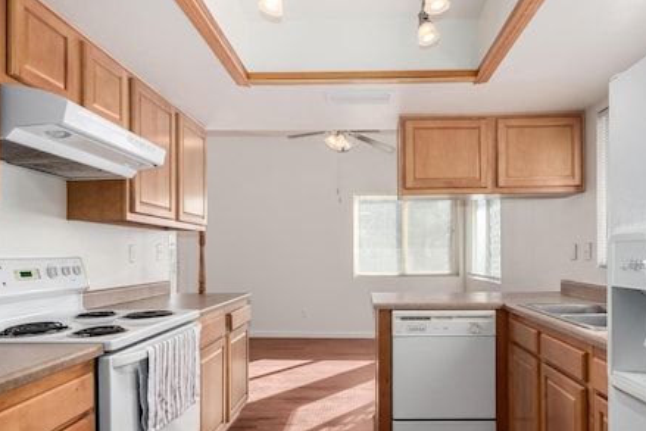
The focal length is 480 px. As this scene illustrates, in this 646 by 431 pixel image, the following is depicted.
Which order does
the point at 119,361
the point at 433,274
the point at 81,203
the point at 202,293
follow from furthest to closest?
the point at 433,274 → the point at 202,293 → the point at 81,203 → the point at 119,361

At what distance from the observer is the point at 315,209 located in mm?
6728

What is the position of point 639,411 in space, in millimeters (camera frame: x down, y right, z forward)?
(464, 752, 1029)

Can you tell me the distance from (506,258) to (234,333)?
2.71 meters

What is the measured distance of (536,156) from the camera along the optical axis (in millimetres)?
3248

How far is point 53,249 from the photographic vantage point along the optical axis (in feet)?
8.09

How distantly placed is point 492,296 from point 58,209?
2.61 meters

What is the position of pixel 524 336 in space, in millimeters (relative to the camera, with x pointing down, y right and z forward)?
(653, 1094, 2442)

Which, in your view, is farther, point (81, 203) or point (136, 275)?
point (136, 275)

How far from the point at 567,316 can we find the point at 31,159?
242 cm

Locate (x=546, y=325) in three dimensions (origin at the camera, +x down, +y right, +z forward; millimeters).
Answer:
(521, 1059, 2125)

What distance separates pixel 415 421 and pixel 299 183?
443 cm

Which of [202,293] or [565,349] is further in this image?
[202,293]

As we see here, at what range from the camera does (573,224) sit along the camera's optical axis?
3.21 meters

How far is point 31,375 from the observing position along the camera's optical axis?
1.27 metres

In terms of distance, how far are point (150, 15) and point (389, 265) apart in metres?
5.18

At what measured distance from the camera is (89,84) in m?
2.24

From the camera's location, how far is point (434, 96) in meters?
3.01

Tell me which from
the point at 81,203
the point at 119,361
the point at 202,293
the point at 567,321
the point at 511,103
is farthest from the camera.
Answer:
the point at 202,293

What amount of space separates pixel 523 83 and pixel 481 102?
40 centimetres

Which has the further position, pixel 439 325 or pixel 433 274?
pixel 433 274

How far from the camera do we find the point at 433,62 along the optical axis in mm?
2825

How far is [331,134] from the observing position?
4.33 m
